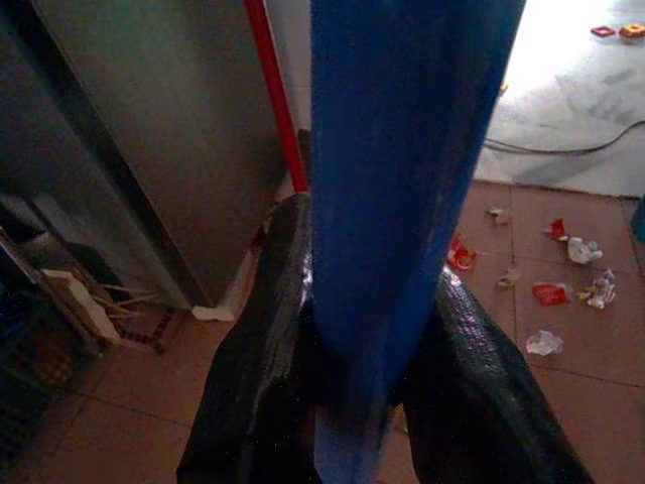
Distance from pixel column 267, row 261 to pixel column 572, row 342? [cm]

98.4 cm.

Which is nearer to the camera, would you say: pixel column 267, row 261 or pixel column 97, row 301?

Pixel column 267, row 261.

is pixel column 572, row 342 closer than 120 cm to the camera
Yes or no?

Yes.

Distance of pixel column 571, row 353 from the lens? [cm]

85.2 cm.

